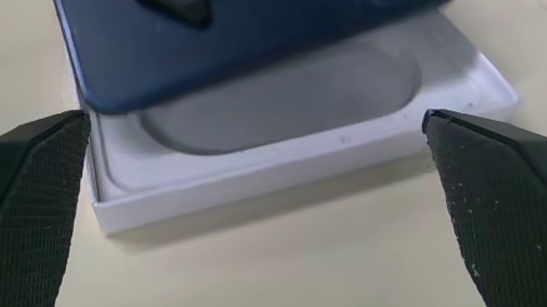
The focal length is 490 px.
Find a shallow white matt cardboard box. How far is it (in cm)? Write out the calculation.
Position in the image: (164, 155)
Endpoints: (91, 182), (489, 62)
Size in pixels = √((489 - 91)² + (182 - 62)²) = 416 px
True size ≈ 18.5 cm
Distance from the camera = focal length × true size / size in pixels = 490 × 18.5 / 416 = 21.8 cm
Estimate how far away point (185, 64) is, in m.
0.182
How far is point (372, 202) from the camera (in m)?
0.190
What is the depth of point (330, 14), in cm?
19.3
